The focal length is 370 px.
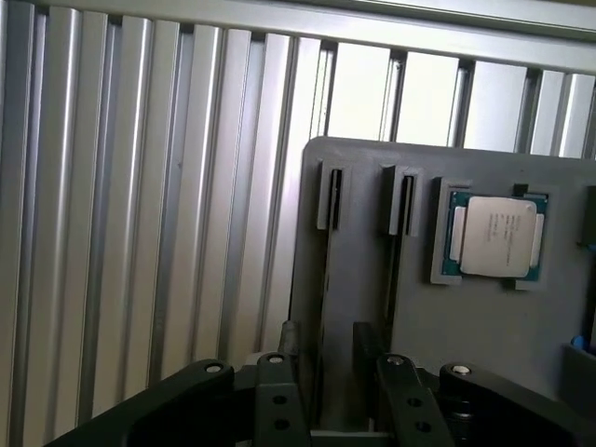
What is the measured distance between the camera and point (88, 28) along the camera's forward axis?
203 mm

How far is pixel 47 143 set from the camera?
0.680 feet

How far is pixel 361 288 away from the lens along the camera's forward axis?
20.8 cm

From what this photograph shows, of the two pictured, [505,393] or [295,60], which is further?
[295,60]

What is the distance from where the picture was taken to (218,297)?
214 millimetres

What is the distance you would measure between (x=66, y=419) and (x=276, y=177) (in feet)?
0.626

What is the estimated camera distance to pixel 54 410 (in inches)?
8.53

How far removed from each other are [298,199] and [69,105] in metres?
0.141

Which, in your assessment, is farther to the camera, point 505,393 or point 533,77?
point 533,77

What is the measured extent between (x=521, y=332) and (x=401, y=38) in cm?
18.3

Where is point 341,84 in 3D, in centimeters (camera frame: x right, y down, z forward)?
(2.5, -8.1, 20.7)

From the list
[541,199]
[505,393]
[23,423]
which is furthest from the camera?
[23,423]

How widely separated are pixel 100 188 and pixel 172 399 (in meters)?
0.164

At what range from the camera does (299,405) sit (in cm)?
8.3

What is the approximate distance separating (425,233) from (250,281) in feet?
0.338

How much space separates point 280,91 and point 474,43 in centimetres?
11.4

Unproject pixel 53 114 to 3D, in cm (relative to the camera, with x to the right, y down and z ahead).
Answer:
(-13.9, -6.5, 20.6)

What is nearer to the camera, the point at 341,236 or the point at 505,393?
the point at 505,393

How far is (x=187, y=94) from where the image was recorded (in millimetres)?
208

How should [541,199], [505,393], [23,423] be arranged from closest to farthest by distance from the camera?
[505,393] < [541,199] < [23,423]

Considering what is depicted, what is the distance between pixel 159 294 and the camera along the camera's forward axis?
0.215 meters

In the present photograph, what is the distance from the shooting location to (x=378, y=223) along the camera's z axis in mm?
206

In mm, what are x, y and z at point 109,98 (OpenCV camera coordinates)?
(-107, -74, 207)
